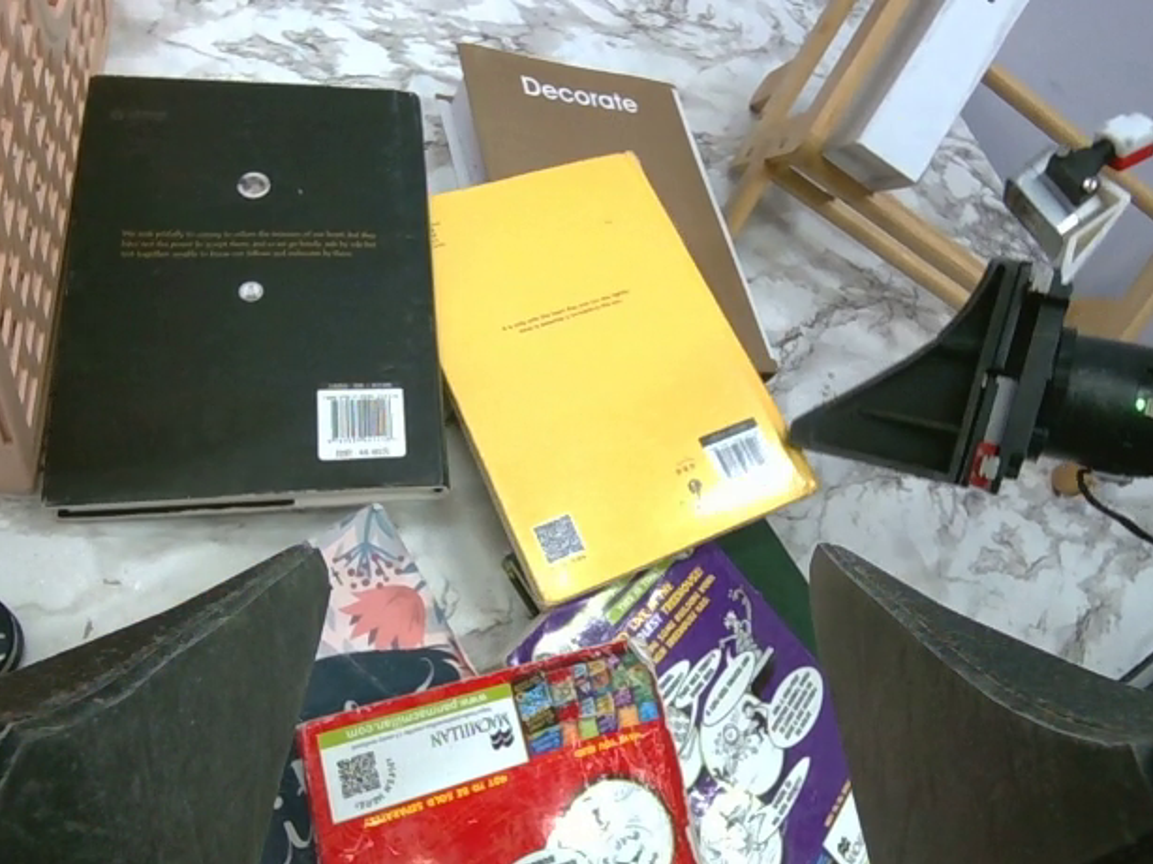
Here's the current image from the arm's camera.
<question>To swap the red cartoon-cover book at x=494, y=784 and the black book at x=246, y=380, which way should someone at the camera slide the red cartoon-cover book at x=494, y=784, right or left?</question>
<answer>left</answer>
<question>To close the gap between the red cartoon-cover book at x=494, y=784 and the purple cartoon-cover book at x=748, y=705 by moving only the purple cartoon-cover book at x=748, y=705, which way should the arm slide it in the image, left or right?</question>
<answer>left</answer>
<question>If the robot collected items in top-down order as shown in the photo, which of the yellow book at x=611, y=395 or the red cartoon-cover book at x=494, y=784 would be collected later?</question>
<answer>the red cartoon-cover book</answer>
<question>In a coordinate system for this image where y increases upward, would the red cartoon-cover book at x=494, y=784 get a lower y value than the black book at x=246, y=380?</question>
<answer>yes</answer>
